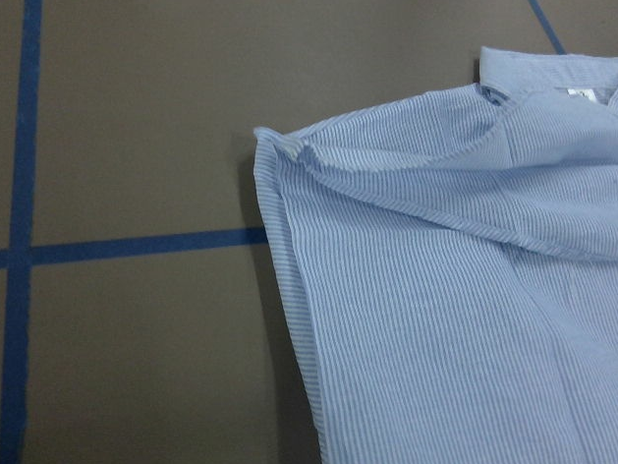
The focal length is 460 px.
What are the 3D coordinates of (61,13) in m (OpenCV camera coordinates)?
(-0.149, -0.132, 0.275)

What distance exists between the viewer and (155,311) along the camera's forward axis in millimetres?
215

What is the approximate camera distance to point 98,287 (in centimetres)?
21.3

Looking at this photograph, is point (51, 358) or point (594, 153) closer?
point (51, 358)

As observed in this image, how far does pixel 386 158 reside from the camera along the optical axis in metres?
0.26

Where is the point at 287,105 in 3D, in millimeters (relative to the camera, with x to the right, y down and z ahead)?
(-13, -78, 285)

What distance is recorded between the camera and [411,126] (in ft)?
0.97

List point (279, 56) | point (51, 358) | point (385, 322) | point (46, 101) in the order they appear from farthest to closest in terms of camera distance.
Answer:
1. point (279, 56)
2. point (46, 101)
3. point (385, 322)
4. point (51, 358)

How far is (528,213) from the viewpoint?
10.77 inches

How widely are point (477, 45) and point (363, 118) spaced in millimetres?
135

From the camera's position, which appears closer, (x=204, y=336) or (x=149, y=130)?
(x=204, y=336)

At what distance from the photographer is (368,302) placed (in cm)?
23.0

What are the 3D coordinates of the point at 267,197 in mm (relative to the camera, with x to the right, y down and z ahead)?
(-22, -19, 245)

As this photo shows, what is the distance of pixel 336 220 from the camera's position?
24.8 cm

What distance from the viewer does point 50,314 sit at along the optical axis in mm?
204

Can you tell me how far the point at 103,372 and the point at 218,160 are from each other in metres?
0.12

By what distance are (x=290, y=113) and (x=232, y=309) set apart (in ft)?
0.42

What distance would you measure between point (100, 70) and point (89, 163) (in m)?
0.06

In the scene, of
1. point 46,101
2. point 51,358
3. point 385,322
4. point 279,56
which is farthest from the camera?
point 279,56

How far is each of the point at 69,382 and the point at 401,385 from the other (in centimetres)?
14.7

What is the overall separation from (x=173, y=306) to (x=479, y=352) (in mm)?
151

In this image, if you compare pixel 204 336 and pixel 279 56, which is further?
pixel 279 56

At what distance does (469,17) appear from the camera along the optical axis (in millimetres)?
365
